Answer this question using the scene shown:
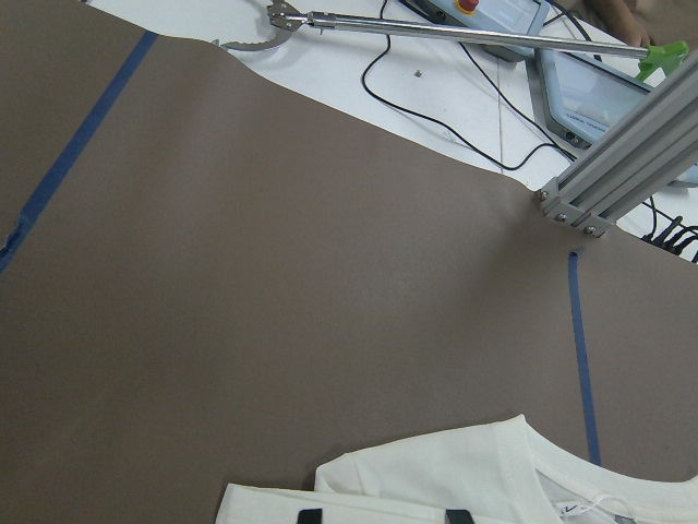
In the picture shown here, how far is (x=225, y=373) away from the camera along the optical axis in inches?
11.40

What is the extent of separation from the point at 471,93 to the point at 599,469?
0.558 meters

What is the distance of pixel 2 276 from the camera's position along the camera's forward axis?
0.271 metres

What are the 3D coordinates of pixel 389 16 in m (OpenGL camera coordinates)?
(0.061, 0.374, -0.764)

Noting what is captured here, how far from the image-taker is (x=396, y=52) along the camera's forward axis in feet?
2.382

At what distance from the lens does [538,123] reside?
770 mm

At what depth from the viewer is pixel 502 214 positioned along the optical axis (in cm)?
45.4

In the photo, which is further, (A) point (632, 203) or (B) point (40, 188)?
(A) point (632, 203)

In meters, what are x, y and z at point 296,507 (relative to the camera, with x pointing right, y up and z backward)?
(-0.028, -0.127, -0.266)

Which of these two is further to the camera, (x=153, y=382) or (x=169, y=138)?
(x=169, y=138)

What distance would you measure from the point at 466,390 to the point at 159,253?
21.9 cm

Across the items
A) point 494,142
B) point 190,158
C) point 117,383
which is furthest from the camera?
point 494,142

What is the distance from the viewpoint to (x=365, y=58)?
27.25 inches

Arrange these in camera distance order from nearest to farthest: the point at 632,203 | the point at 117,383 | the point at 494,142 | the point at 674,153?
1. the point at 117,383
2. the point at 674,153
3. the point at 632,203
4. the point at 494,142

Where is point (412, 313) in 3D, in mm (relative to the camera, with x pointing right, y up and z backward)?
(45, -35, -361)

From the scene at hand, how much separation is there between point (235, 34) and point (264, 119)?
0.267 metres

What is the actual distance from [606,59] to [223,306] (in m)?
0.935

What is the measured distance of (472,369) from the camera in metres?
0.356

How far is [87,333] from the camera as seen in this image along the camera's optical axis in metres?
0.273

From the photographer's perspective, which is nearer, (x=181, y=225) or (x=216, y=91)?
(x=181, y=225)

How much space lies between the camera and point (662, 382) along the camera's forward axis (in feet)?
1.385

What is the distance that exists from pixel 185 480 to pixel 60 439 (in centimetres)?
6.3

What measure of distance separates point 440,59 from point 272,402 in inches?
25.01
